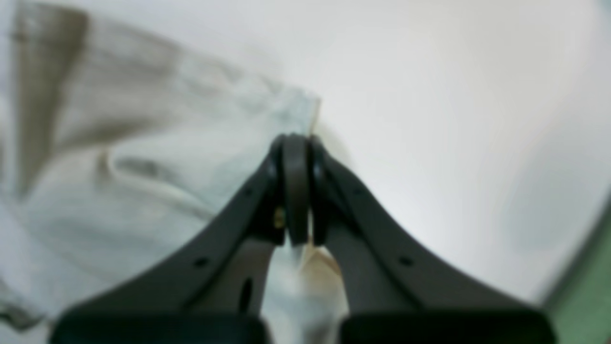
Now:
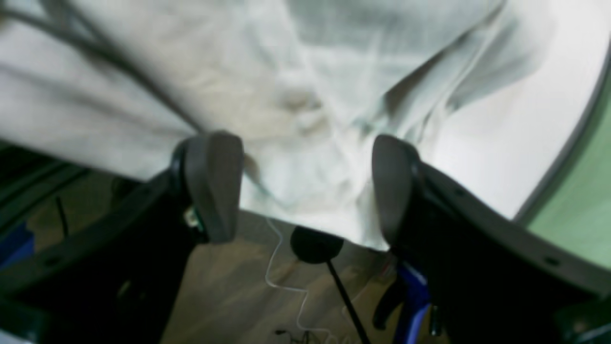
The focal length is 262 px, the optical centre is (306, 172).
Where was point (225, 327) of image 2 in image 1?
out of view
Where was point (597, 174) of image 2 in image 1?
out of view
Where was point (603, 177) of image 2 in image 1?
out of view
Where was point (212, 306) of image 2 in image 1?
out of view
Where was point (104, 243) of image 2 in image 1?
on the gripper
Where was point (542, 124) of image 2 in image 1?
out of view
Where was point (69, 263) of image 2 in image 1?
on the gripper
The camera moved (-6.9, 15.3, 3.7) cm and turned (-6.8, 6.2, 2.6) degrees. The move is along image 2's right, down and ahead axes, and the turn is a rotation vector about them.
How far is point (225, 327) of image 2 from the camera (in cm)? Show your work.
In image 1: out of view, so can't triangulate
Depth ~ 117.1 cm
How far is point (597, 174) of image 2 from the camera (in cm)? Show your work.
In image 1: out of view, so can't triangulate
Depth ~ 22.1 cm
